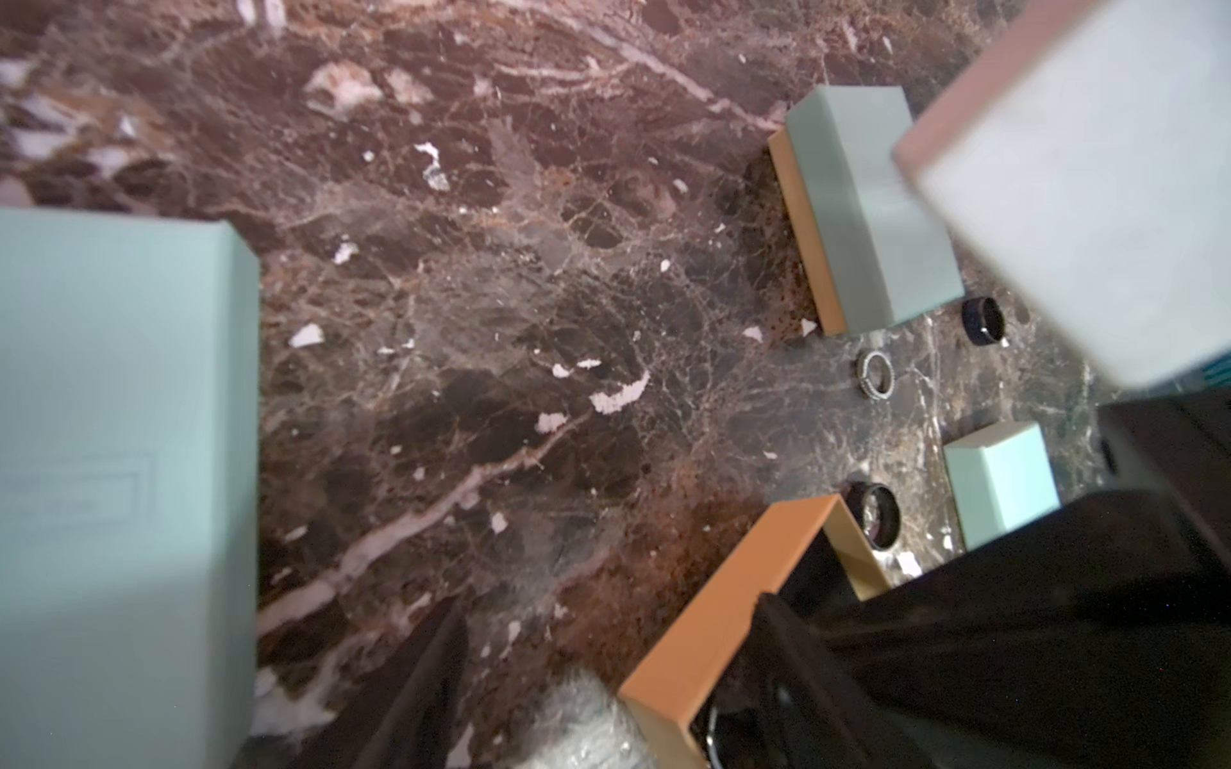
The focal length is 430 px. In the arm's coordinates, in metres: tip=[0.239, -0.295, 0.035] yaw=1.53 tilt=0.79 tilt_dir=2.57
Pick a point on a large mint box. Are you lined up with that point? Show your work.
Large mint box: at (130, 300)
Spot straight below the gripper: (567, 591)
Offset right in the picture: about -0.082 m
Offset up in the picture: about 0.055 m
Picture right, in the arm's axes = (cos(yaw), sin(yaw)) = (cos(1.53), sin(1.53)) = (0.041, 0.999)
Picture up, in the arm's axes = (-sin(yaw), cos(yaw)) = (-0.999, 0.041)
Move = offset right * picture right + offset up * picture up = -0.082 * (0.041, 0.999) + 0.055 * (-0.999, 0.041) = (-0.058, -0.080) m
Goal = tip + move = (0.239, -0.295) + (-0.058, -0.080) = (0.181, -0.375) m
Length of the move = sqrt((-0.058)^2 + (-0.080)^2) = 0.099 m
Lined up (within 0.02 m)? 0.099 >= 0.02, so no
